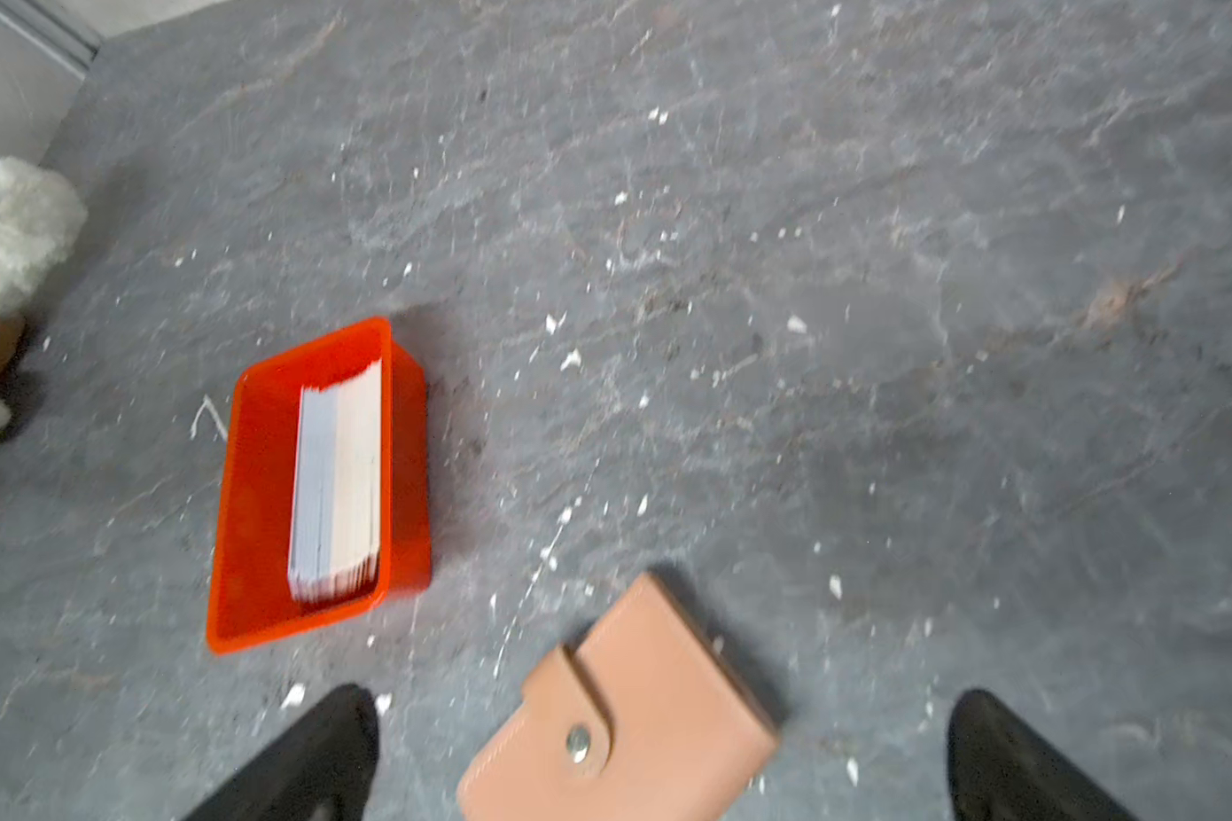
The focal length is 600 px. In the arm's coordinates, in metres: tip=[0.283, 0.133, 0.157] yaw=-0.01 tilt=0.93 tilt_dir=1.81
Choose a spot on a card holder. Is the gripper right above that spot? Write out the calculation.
Card holder: at (639, 738)
Spot straight below the gripper: (780, 687)
Offset right in the picture ≈ -0.049 m
Offset up in the picture ≈ -0.015 m
Picture right, in the arm's axes = (cos(yaw), sin(yaw)) = (cos(-0.01), sin(-0.01)) = (1.000, -0.010)
Picture up, in the arm's axes = (-sin(yaw), cos(yaw)) = (0.010, 1.000)
Move = offset right · picture right + offset up · picture up = -0.049 · (1.000, -0.010) + (-0.015) · (0.010, 1.000) = (-0.049, -0.015) m
Target = tip + move = (0.283, 0.133) + (-0.049, -0.015) = (0.234, 0.118) m
Distance to move = √((-0.049)² + (-0.015)²) = 0.051 m
Lined up (within 0.02 m)? 0.051 ≥ 0.02, so no
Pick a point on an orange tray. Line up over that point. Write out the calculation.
Orange tray: at (254, 615)
Spot straight below the gripper: (780, 687)
Offset right in the picture ≈ -0.232 m
Offset up in the picture ≈ 0.027 m
Picture right, in the arm's axes = (cos(yaw), sin(yaw)) = (cos(-0.01), sin(-0.01)) = (1.000, -0.010)
Picture up, in the arm's axes = (-sin(yaw), cos(yaw)) = (0.010, 1.000)
Move = offset right · picture right + offset up · picture up = -0.232 · (1.000, -0.010) + 0.027 · (0.010, 1.000) = (-0.232, 0.029) m
Target = tip + move = (0.283, 0.133) + (-0.232, 0.029) = (0.051, 0.162) m
Distance to move = √((-0.232)² + 0.029²) = 0.234 m
Already lined up (within 0.02 m)? 0.234 ≥ 0.02, so no
